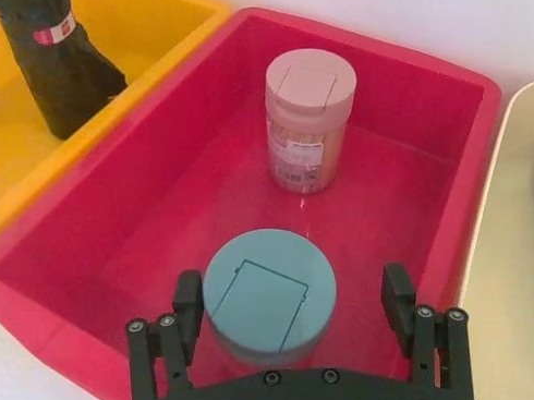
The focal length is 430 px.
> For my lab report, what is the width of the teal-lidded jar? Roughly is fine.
50 mm
